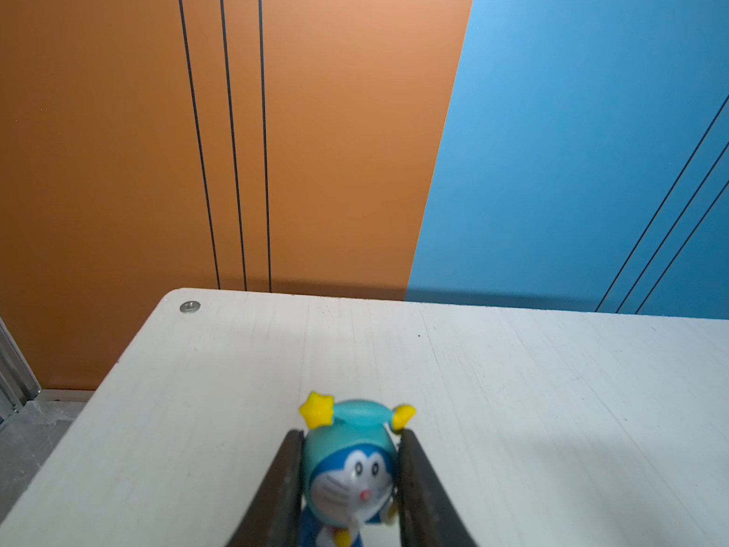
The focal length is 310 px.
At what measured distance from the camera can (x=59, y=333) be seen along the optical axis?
1.514 ft

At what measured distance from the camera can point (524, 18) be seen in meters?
0.310

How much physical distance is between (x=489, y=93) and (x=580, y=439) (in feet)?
1.046

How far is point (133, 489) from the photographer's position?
0.115 metres

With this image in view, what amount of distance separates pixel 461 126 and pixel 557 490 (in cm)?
32.9

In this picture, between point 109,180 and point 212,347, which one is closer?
point 212,347

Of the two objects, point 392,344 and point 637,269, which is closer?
point 392,344

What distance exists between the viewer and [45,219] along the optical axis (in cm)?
37.0

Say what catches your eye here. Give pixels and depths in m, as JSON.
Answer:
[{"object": "teal-hatted figurine", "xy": [352, 474], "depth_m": 0.074}, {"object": "top board", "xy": [544, 406], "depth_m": 0.174}]

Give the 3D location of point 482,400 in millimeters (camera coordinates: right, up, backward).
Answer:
(63, -64, -172)

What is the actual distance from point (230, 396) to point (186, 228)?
31.1 centimetres

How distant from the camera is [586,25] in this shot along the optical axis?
318 mm

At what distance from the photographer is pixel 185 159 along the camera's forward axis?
1.146ft

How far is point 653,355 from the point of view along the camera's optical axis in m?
0.220

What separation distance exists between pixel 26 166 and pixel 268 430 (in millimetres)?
431

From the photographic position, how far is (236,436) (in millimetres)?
137

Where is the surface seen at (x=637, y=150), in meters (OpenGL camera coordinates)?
(0.329, 0.140, -0.391)

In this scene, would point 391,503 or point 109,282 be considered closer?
point 391,503
